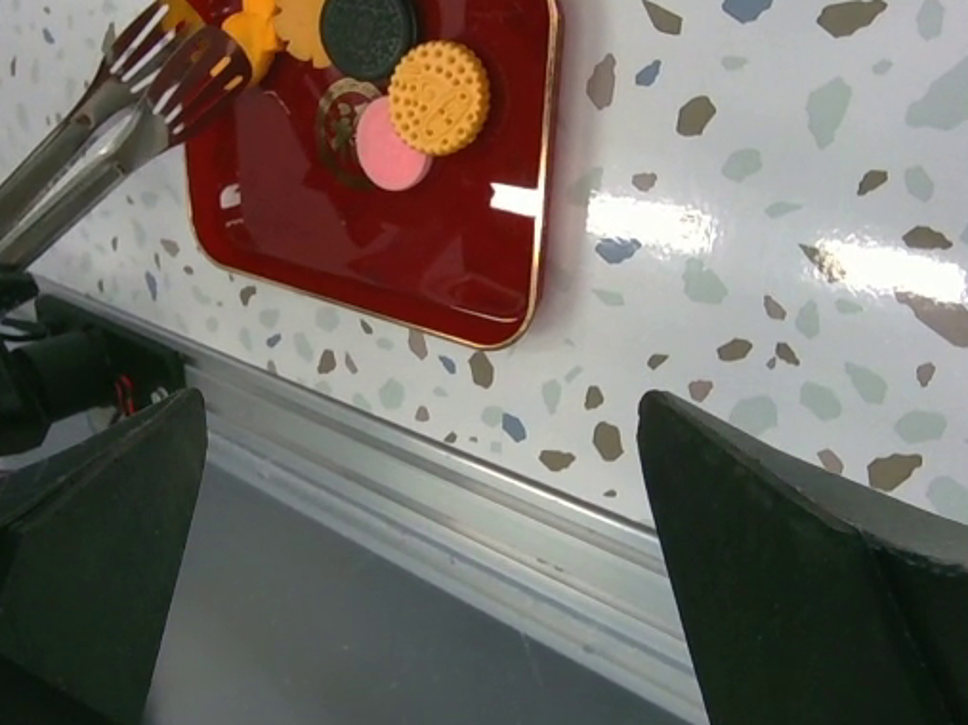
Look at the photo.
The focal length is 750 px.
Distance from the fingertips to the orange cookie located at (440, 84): 8.2 in.
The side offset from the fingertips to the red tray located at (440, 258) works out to 0.3 in right.
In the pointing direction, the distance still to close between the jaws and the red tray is 6.9 in.
